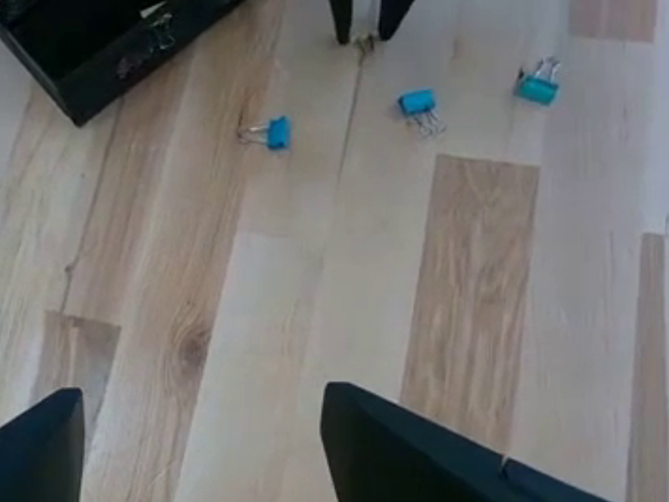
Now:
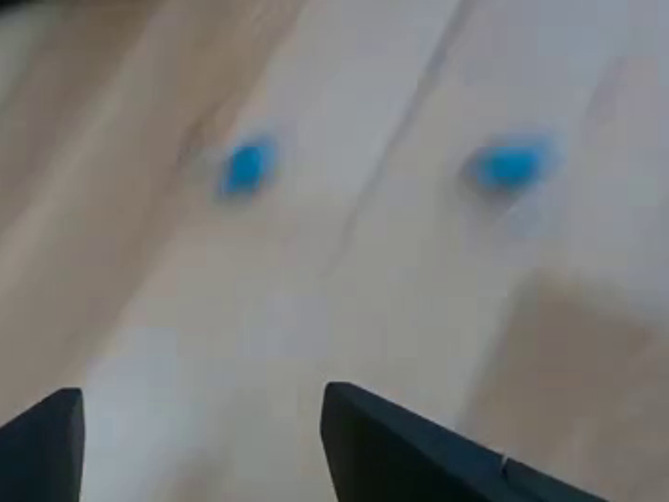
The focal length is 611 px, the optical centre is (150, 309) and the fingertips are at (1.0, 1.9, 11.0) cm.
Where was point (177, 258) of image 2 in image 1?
[253, 191]
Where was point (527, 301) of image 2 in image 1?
[438, 170]
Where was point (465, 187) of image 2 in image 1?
[394, 122]
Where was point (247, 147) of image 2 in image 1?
[274, 120]
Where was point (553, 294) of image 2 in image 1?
[449, 163]
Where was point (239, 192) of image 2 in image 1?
[276, 148]
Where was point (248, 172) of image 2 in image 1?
[278, 138]
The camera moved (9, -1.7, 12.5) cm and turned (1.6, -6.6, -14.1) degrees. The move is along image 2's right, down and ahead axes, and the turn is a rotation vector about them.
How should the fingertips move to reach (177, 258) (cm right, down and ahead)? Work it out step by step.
In image 1: (253, 191)
Lens distortion: small
With the camera's turn undone = (253, 191) rotated by (-1.6, 6.6, 14.1) degrees = (350, 243)
Parallax in x = 350 - 177 = 173 px
Pixels from centre = 350 - 150 = 200 px
Depth = (focal length × move right - pixels from centre × move ahead) / parallax = (611 × 9 - 200 × 12.5) / 173 = (5499 - 2500) / 173 = 2999 / 173 = 17.3 cm
Right of the camera = (x - centre x) × depth / focal length = (177 - 150) × 17.3 / 611 = 0.8 cm
Down from the camera = (y - centre y) × depth / focal length = (258 - 309) × 17.3 / 611 = -1.4 cm
From the fingertips = (right, down, depth) - fingertips = (0.8, -1.4, 17.3) - (1.0, 1.9, 11.0) = (-0.2, -3.3, 6.3) cm
Between the fingers? no
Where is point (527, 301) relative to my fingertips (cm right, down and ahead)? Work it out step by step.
In image 1: (438, 170)
Lens distortion: small
With the camera's turn undone = (438, 170) rotated by (-1.6, 6.6, 14.1) degrees = (553, 267)
Parallax in y = 267 - 301 = -34 px
Pixels from centre = 267 - 309 = -42 px
Depth = (focal length × move down - pixels from centre × move ahead) / parallax = (611 × (-1.7) - (-42) × 12.5) / (-34) = (-1038.7 - (-525)) / (-34) = -513.7 / (-34) = 15.1 cm
Right of the camera = (x - centre x) × depth / focal length = (527 - 150) × 15.1 / 611 = 9.3 cm
Down from the camera = (y - centre y) × depth / focal length = (301 - 309) × 15.1 / 611 = -0.2 cm
From the fingertips = (right, down, depth) - fingertips = (9.3, -0.2, 15.1) - (1.0, 1.9, 11.0) = (8.3, -2.1, 4.1) cm
Between the fingers? no
